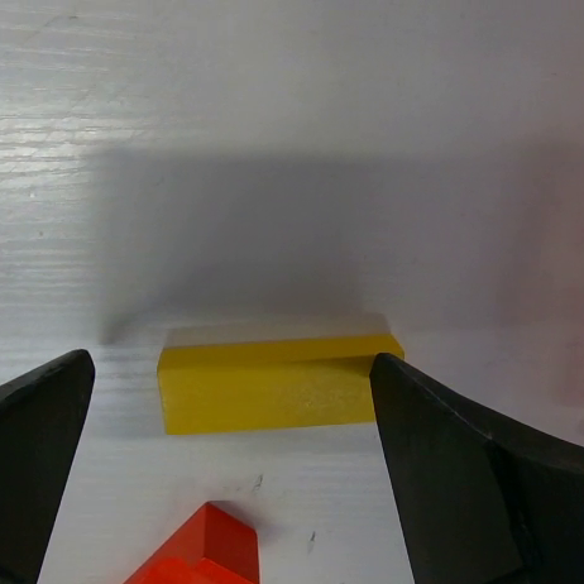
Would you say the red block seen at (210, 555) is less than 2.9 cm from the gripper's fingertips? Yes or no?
No

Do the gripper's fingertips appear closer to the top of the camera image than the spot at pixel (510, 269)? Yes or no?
No

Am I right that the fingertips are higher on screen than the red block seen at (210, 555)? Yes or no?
Yes

